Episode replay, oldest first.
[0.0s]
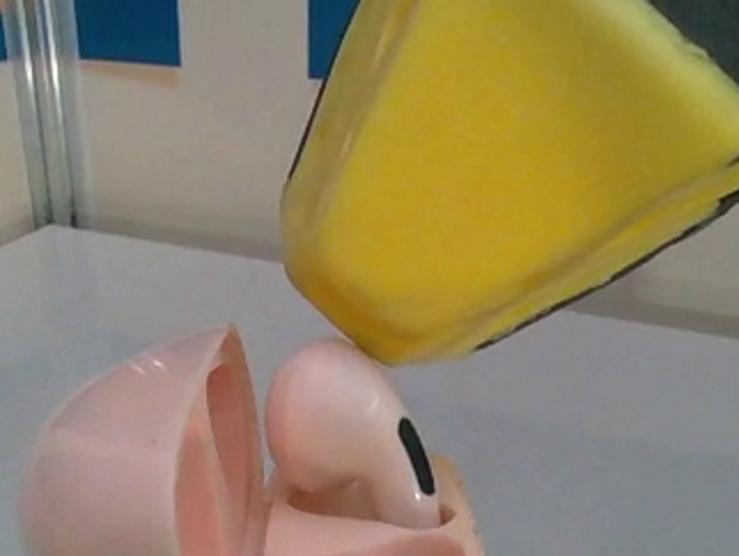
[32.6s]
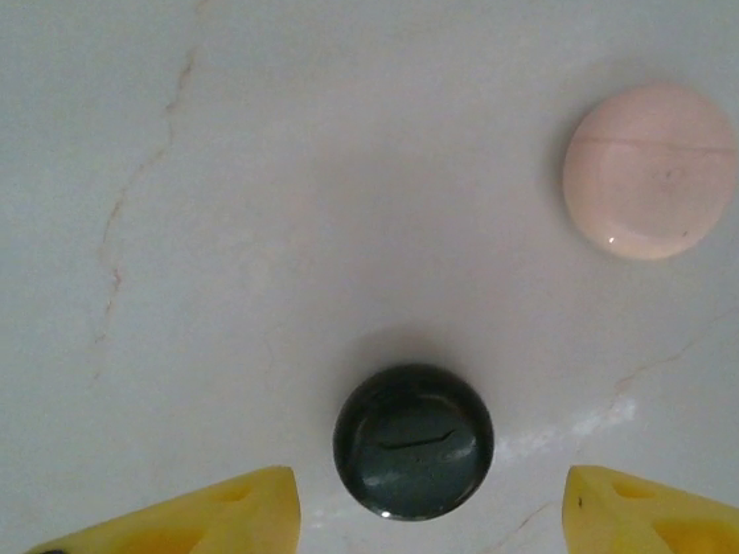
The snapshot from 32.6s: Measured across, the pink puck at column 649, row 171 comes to 48 millimetres.
